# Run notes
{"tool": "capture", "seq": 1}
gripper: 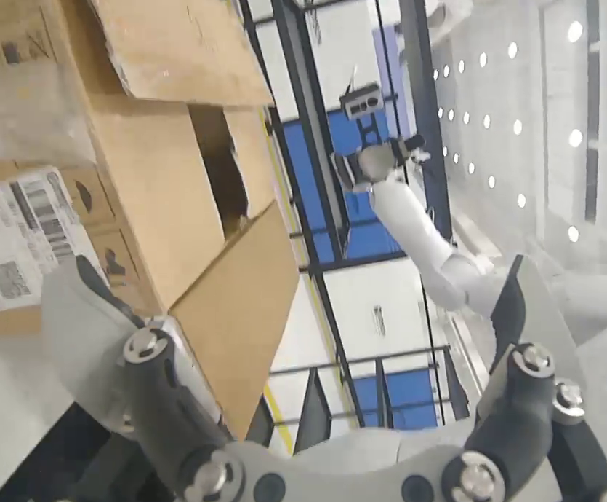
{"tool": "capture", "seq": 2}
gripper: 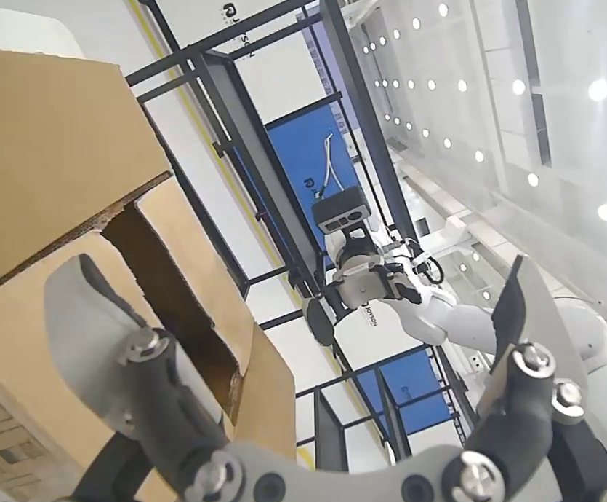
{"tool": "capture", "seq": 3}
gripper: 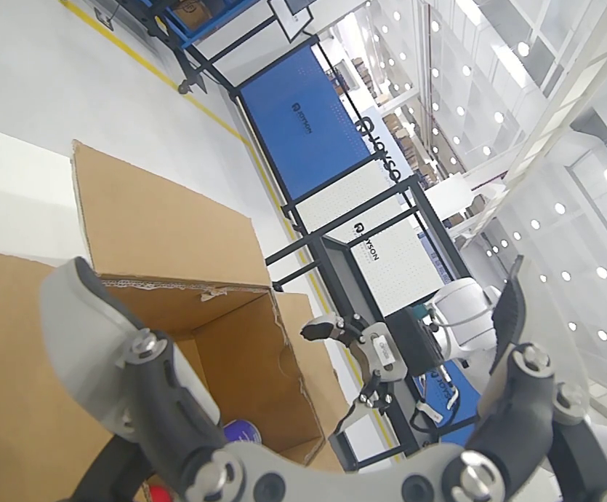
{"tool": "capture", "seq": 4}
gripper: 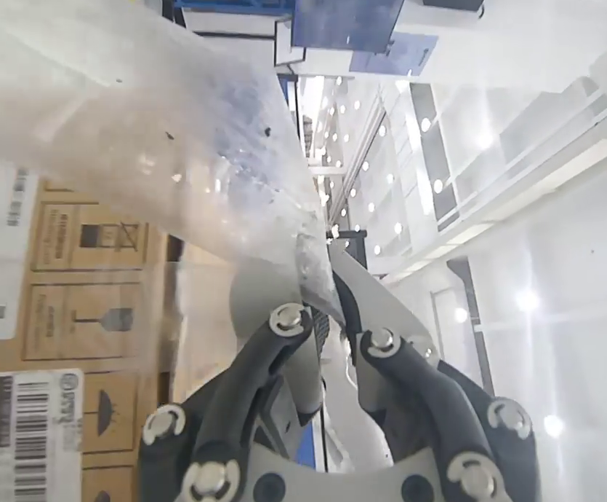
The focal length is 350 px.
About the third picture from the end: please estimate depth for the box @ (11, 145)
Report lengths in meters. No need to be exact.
Roughly 0.2 m from the viewpoint.
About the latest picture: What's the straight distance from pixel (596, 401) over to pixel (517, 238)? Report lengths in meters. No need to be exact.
Roughly 2.4 m in a straight line.
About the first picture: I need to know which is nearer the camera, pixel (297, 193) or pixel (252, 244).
It's pixel (252, 244).
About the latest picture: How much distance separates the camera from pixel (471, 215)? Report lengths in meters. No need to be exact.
Depth: 4.9 m.
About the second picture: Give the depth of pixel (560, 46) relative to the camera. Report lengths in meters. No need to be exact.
That's 4.0 m.
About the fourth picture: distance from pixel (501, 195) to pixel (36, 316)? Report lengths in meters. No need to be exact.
Approximately 5.5 m.
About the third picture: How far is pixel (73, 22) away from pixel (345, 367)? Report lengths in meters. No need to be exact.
Roughly 2.9 m in a straight line.
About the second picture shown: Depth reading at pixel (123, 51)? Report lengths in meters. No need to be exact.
Looks like 2.1 m.
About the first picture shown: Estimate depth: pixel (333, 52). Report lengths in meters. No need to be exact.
It's about 2.7 m away.
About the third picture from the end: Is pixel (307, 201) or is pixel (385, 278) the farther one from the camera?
My answer is pixel (307, 201).
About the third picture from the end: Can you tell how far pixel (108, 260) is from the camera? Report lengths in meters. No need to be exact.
Pixel (108, 260) sits about 0.3 m away.
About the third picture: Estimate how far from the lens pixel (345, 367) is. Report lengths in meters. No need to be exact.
Roughly 2.9 m from the viewpoint.
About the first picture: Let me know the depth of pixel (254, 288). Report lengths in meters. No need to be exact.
About 0.3 m from the camera.
